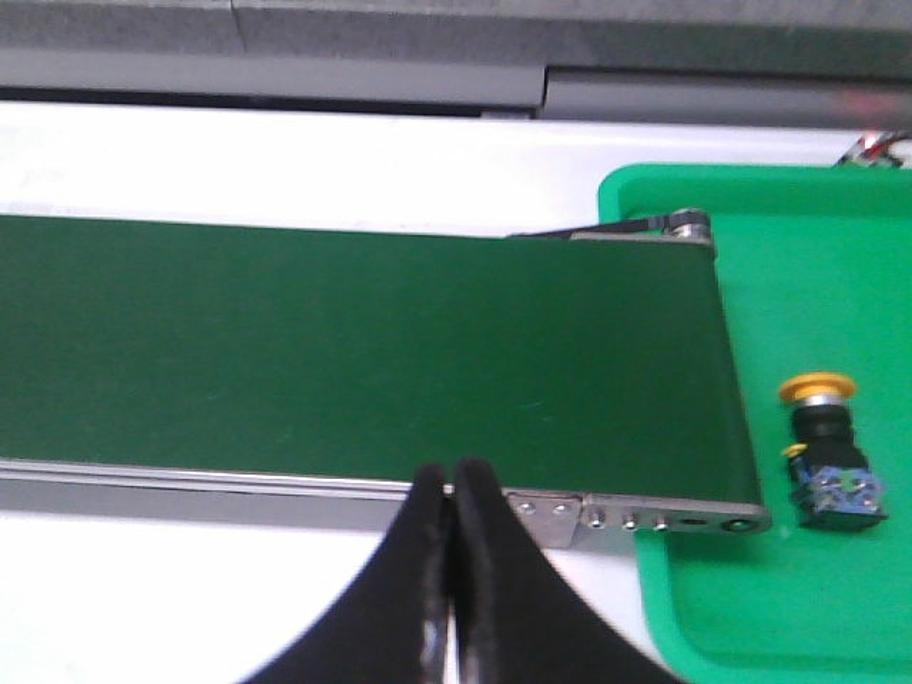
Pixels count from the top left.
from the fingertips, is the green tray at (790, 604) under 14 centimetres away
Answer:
no
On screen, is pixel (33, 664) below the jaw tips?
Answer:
yes
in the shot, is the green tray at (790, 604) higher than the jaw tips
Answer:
no
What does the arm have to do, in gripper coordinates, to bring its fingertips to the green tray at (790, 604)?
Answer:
right by 15.8 centimetres, down by 17.4 centimetres, forward by 17.4 centimetres
